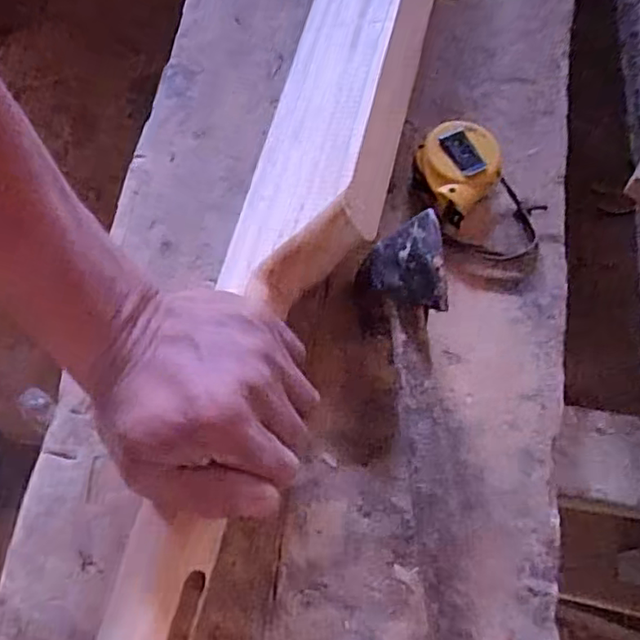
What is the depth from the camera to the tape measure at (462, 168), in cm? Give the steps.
Edge pixels: (496, 140), (435, 208)
Physical size across the view ≈ 6.2 cm
Size in pixels = √((496 − 435)² + (208 − 140)²) = 91 px
Focal length ≈ 650 px
Distance = focal length × physical size ÷ size in pixels = 650 × 6.2 ÷ 91 = 44.3 cm
